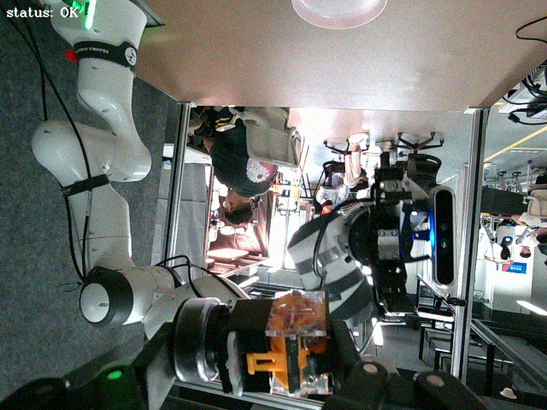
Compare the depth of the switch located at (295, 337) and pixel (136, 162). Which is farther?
pixel (136, 162)
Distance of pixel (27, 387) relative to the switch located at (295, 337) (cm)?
~8.8 cm
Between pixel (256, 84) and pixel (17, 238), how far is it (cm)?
~83.4 cm
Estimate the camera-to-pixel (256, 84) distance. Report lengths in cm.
~114.9 cm
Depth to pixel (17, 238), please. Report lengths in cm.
~81.8 cm
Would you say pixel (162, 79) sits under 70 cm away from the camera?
no
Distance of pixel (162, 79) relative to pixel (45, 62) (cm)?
~38.8 cm
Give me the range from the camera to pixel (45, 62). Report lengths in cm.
~83.8 cm
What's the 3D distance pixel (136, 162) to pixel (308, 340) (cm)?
~73.6 cm
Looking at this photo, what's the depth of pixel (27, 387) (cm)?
~10.3 cm
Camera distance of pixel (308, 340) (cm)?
~13.0 cm
